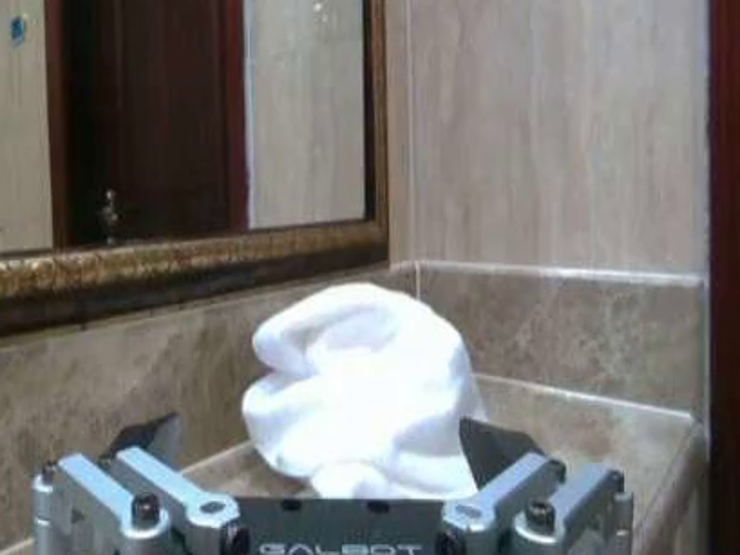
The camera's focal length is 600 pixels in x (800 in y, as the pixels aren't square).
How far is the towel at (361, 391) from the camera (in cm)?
56.1
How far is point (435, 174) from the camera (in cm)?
87.7
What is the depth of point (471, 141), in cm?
84.1
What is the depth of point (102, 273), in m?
0.49
